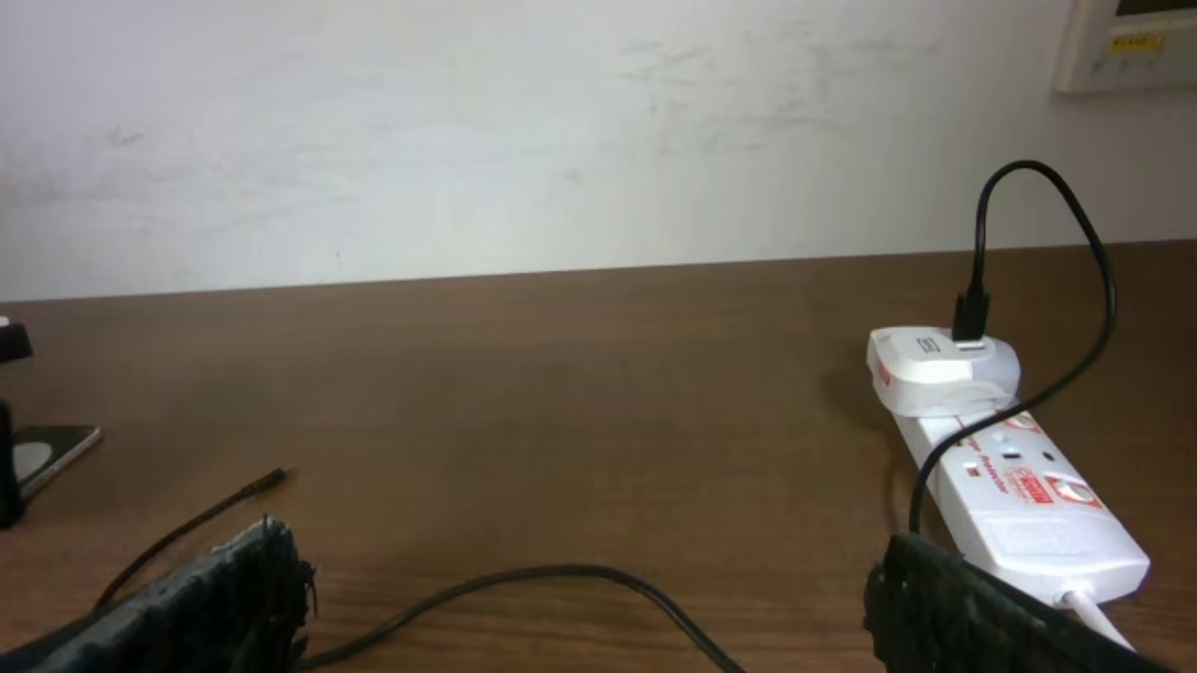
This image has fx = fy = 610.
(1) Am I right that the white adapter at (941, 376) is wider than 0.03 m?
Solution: yes
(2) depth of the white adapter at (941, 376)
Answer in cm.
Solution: 32.8 cm
